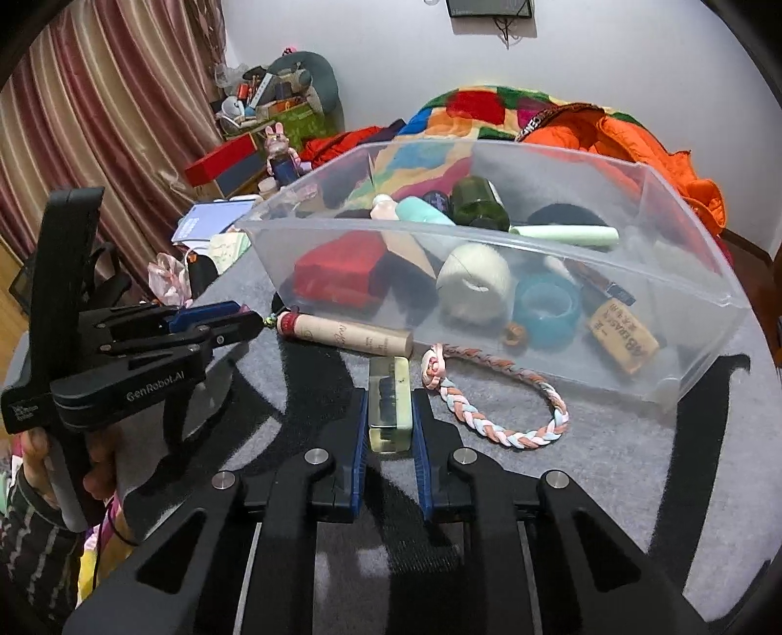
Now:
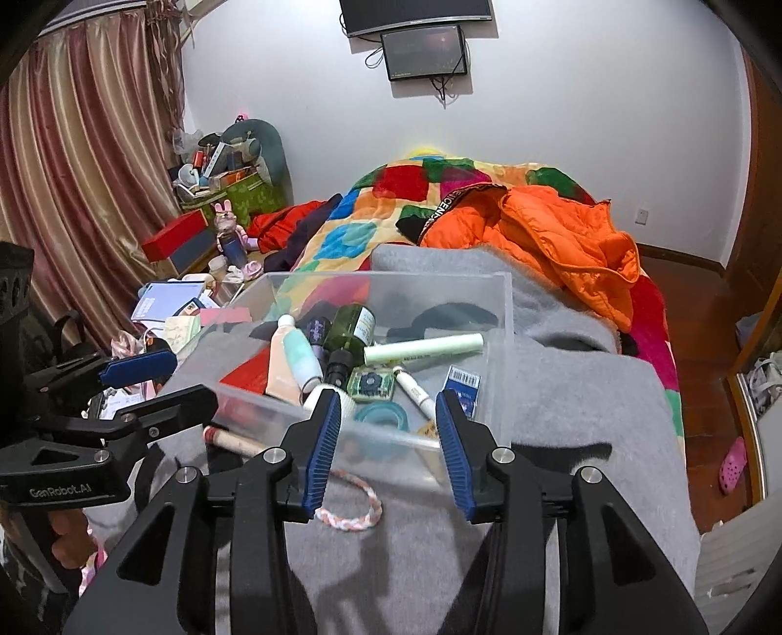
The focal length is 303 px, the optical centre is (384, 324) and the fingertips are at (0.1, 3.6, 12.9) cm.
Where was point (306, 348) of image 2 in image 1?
[435, 211]
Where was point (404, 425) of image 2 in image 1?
[576, 308]
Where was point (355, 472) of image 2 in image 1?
[519, 365]
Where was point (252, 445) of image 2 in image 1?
[364, 329]
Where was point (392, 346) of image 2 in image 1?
[529, 228]
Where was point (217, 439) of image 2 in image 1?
[300, 328]
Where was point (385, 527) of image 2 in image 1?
[571, 440]
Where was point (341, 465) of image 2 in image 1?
[501, 355]
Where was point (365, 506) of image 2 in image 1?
[540, 411]
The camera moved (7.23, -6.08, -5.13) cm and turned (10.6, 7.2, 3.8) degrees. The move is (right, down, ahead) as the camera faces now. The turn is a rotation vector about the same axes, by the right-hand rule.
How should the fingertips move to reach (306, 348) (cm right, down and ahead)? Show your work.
Same point in image 1: (435, 211)
Lens distortion: small
With the camera's turn undone = (435, 211) rotated by (-10.6, -7.2, -3.8) degrees = (390, 271)
Shift in x = 390 - 306 = 84 px
Pixels from centre = 390 - 384 = 6 px
Depth = (focal length * move right - pixels from centre * move ahead) / shift = (303 * 7.23 - 6 * (-5.13)) / 84 = (2190.69 - (-30.78)) / 84 = 2221.47 / 84 = 26.4 cm
Right of the camera ~ -7.0 cm
Down from the camera ~ 2.1 cm
Offset = (right, down, depth) - fingertips = (-7.0, 2.1, 26.4) - (0.1, 3.6, 12.9) = (-7.1, -1.5, 13.5) cm
Would the fingertips close on that exact spot? no
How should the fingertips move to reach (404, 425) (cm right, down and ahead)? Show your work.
Same point in image 1: (576, 308)
Lens distortion: too large to triangulate
Depth ~ 20.2 cm
Right of the camera ~ 1.4 cm
Down from the camera ~ 7.0 cm
Offset = (right, down, depth) - fingertips = (1.4, 7.0, 20.2) - (0.1, 3.6, 12.9) = (1.3, 3.4, 7.3) cm
Would the fingertips close on that exact spot? no
